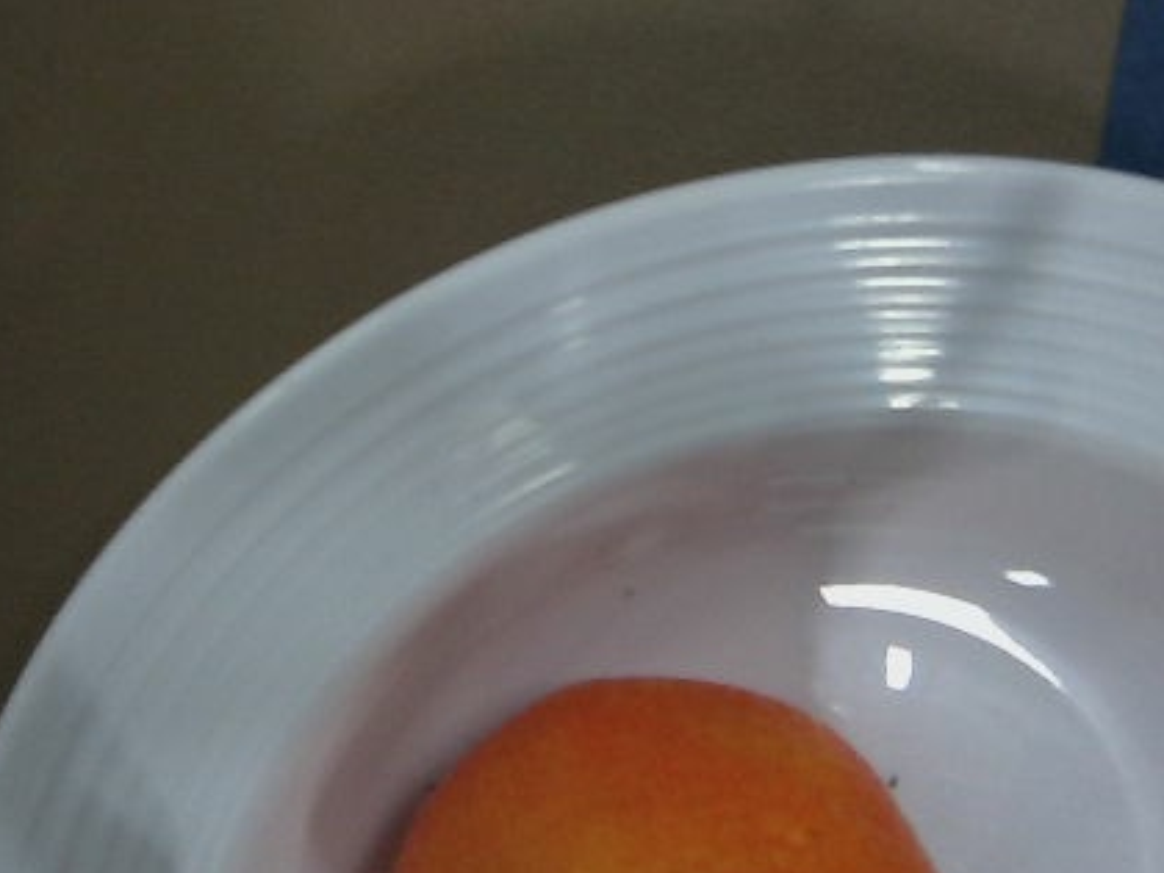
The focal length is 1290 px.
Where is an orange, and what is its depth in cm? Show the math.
Pixel: (641, 813)
Endpoints: (417, 814), (899, 814)
Span in the image = 899 - 417 = 482 px
True span ≈ 5.5 cm
Distance from the camera = focal length · true span / span in the image = 1290 · 5.5 / 482 = 14.7 cm
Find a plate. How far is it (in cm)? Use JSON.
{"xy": [974, 458], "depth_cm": 14.9}
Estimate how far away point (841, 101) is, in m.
0.17
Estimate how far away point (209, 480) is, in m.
0.13
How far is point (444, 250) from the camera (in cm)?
16.7
